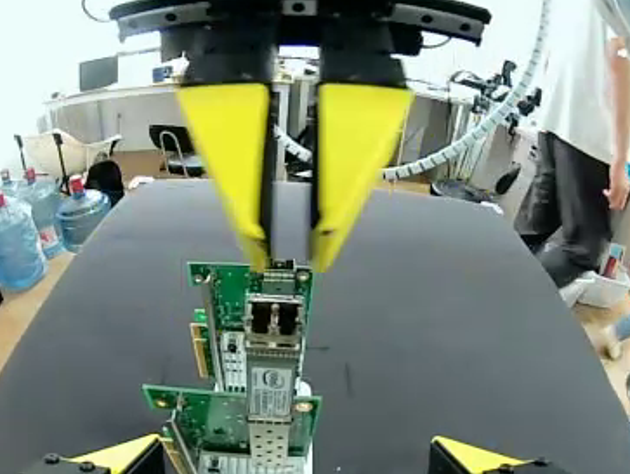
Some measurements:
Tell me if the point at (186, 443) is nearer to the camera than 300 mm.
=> Yes
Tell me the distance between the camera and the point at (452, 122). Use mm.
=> 2504 mm
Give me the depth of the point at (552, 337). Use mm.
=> 371 mm
